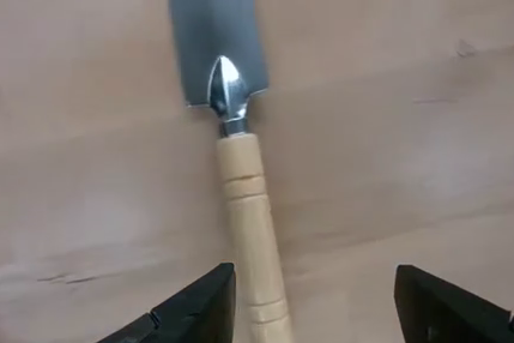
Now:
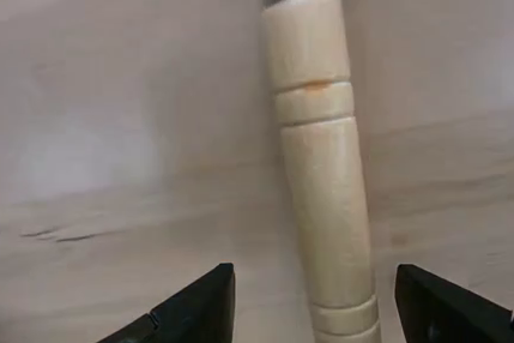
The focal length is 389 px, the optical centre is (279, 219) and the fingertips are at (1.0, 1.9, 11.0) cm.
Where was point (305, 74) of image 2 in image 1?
[240, 172]
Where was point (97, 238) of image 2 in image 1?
[98, 279]
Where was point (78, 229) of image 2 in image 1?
[83, 273]
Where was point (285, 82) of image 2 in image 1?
[229, 176]
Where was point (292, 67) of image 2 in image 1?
[234, 169]
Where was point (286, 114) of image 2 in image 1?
[231, 193]
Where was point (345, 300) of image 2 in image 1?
[267, 299]
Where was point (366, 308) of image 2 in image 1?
[281, 309]
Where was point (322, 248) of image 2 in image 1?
[250, 270]
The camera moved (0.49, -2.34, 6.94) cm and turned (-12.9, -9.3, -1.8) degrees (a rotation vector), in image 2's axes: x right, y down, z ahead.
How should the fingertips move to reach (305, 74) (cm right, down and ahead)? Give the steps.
Same point in image 1: (240, 172)
Lens distortion: small
Without the rotation = (240, 172) rotated by (12.9, 9.3, 1.8) degrees = (306, 79)
Parallax in y = 79 - 74 = 5 px, too small to triangulate
Depth ~ 9.1 cm
Right of the camera = (x - centre x) * depth / focal length = (305 - 279) * 9.1 / 389 = 0.6 cm
Down from the camera = (y - centre y) * depth / focal length = (74 - 219) * 9.1 / 389 = -3.4 cm
From the fingertips = (right, down, depth) - fingertips = (0.6, -3.4, 9.1) - (1.0, 1.9, 11.0) = (-0.4, -5.3, -1.9) cm
If I closed now, would that point be between the fingertips? no
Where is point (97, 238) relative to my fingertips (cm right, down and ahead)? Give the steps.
Same point in image 1: (98, 279)
Lens distortion: small
Without the rotation = (98, 279) rotated by (12.9, 9.3, 1.8) degrees = (171, 185)
Parallax in x = 171 - 97 = 74 px
Pixels from centre = 171 - 279 = -108 px
Depth = (focal length * move right - pixels from centre * move ahead) / parallax = (389 * 0.49 - (-108) * 6.94) / 74 = (190.61 - (-749.52)) / 74 = 940.13 / 74 = 12.7 cm
Right of the camera = (x - centre x) * depth / focal length = (97 - 279) * 12.7 / 389 = -5.9 cm
Down from the camera = (y - centre y) * depth / focal length = (238 - 219) * 12.7 / 389 = 0.6 cm
From the fingertips = (right, down, depth) - fingertips = (-5.9, 0.6, 12.7) - (1.0, 1.9, 11.0) = (-6.9, -1.3, 1.7) cm
If I closed now, would that point be between the fingertips? no
